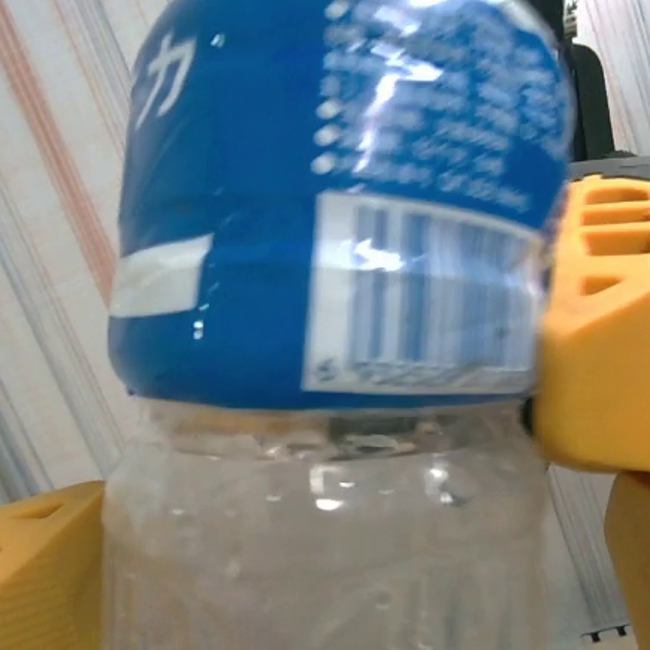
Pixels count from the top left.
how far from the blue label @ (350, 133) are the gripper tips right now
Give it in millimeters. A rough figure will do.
61 mm

